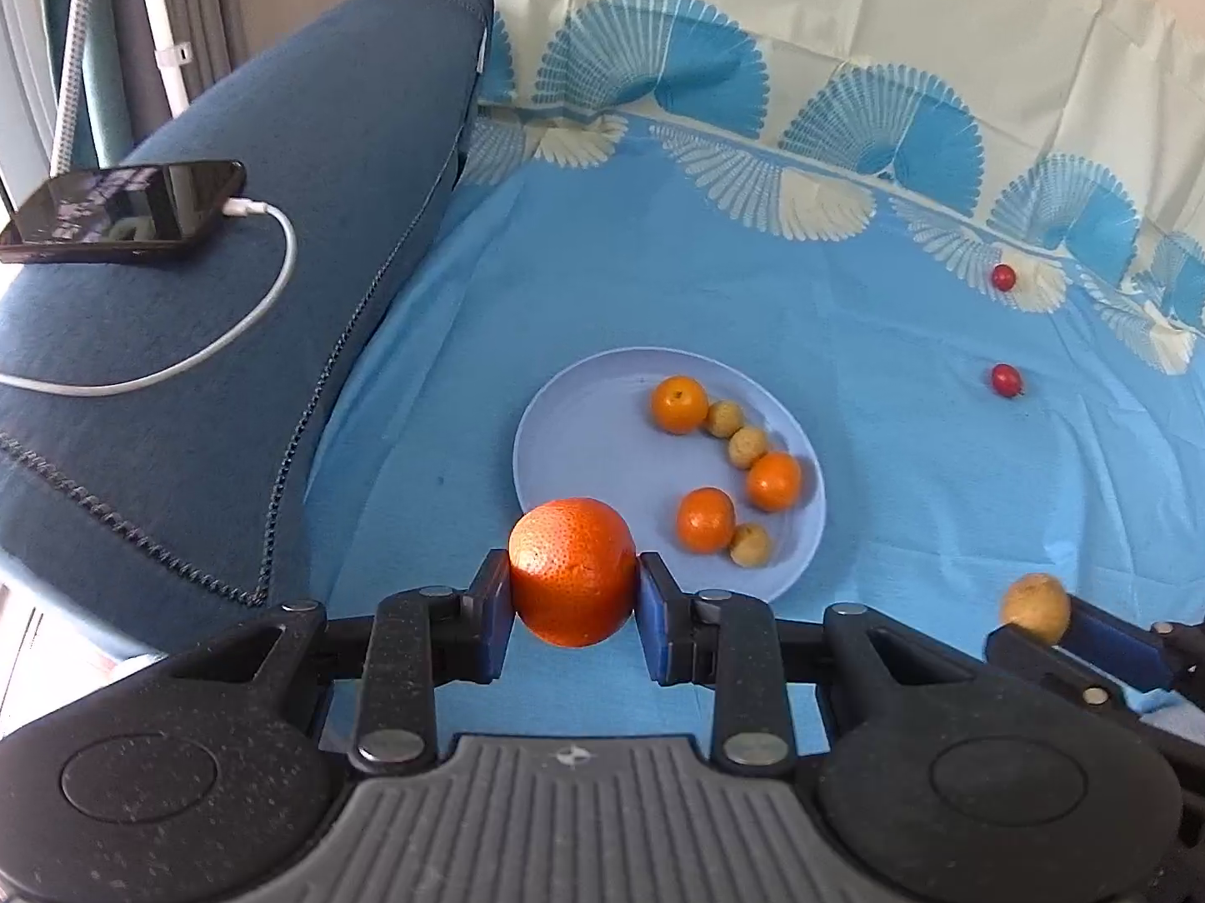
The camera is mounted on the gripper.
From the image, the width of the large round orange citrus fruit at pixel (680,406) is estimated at 3.8 cm.
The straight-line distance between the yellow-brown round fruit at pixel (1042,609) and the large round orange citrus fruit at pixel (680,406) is 26.9 cm.
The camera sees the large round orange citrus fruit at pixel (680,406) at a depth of 39.2 cm.
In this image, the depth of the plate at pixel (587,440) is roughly 39.2 cm.
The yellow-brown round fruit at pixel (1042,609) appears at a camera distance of 14.2 cm.
